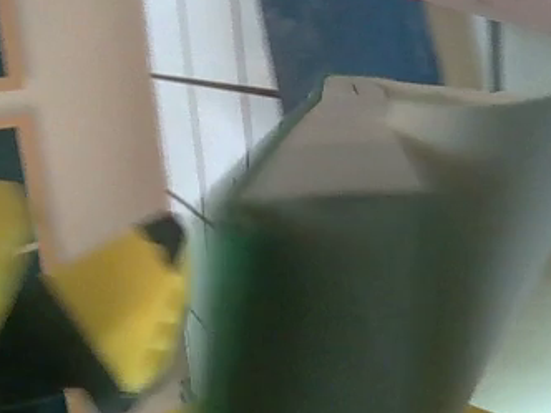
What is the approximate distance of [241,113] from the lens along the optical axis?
0.378m

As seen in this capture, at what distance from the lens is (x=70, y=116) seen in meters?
0.573

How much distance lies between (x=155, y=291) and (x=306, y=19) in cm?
12.2

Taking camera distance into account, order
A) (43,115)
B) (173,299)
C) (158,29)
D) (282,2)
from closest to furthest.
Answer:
(173,299)
(282,2)
(158,29)
(43,115)

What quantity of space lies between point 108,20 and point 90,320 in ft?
1.275

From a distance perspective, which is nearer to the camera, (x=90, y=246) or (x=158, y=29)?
(x=158, y=29)

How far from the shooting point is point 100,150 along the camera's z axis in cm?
58.6

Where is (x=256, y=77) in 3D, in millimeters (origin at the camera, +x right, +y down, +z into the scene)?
(-10, -69, 347)

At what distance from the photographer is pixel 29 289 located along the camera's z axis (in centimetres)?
25.1

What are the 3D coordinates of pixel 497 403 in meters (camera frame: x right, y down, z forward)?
(0.073, 0.065, 0.216)

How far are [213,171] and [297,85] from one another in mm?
175

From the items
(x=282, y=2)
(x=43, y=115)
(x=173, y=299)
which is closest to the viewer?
(x=173, y=299)

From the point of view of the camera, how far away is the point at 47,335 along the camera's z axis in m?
0.248

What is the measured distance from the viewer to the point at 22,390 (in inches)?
9.15

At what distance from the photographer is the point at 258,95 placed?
350 millimetres

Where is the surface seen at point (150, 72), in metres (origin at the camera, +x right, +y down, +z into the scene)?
(-0.105, -0.113, 0.552)

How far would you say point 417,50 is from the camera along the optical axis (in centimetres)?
19.7

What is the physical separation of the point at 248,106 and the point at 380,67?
0.157m

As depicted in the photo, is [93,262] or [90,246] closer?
[93,262]

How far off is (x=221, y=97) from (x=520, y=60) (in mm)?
250

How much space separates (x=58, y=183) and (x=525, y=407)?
470 millimetres

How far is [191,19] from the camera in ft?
1.403

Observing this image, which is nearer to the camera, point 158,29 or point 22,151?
point 158,29
